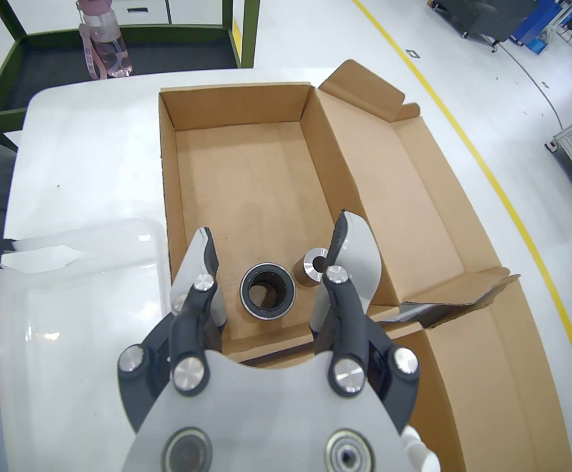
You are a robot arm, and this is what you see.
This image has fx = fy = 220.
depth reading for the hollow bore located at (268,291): 255 mm.
